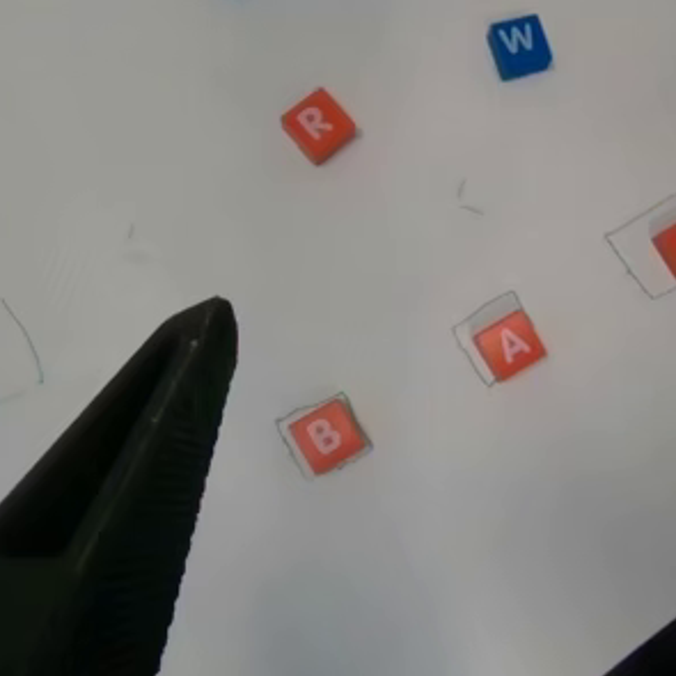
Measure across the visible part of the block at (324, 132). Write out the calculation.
Physical size ≈ 3.2 cm
Endpoints: (300, 104), (339, 149)
Size in pixels = sqrt((339 - 300)^2 + (149 - 104)^2) = 60 px
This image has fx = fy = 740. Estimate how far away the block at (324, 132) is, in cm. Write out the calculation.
Distance = focal length * physical size / size in pixels = 740 * 3.2 / 60 = 39.5 cm
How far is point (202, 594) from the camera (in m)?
0.384
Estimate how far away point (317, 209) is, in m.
0.418
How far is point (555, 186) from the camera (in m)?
0.438
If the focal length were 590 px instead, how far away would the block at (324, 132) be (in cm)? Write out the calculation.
Distance = focal length * physical size / size in pixels = 590 * 3.2 / 60 = 31.5 cm
